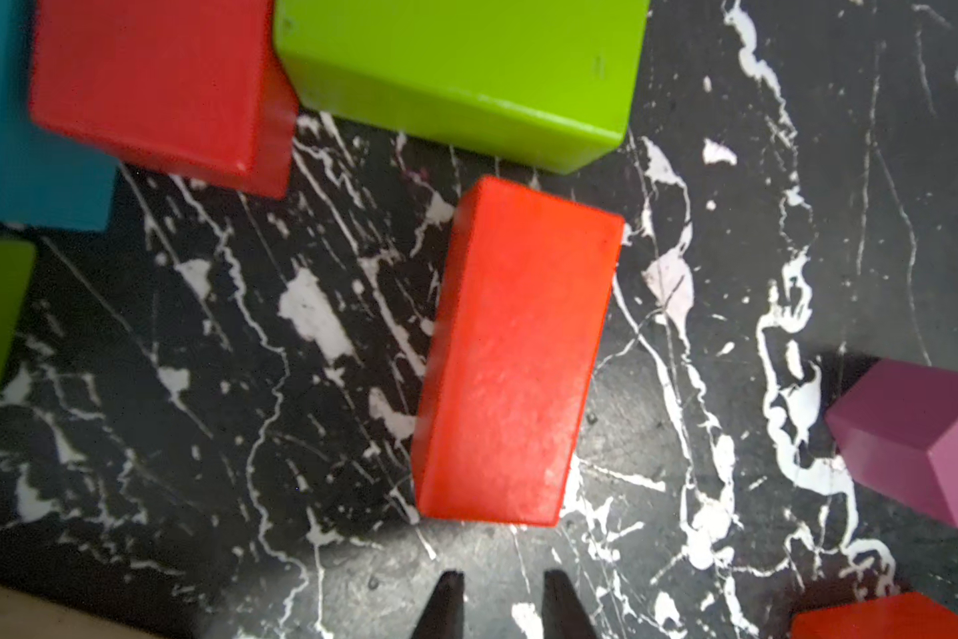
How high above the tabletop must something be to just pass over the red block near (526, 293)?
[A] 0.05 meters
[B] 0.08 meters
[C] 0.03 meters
[C]
